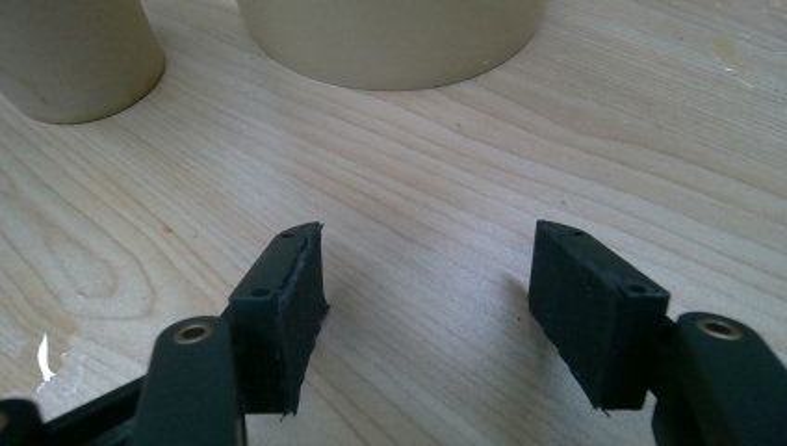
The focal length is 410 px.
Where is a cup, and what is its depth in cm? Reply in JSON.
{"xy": [362, 43], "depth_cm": 13.5}
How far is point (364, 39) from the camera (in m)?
0.13
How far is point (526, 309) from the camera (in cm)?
10.6
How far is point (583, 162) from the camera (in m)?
0.13
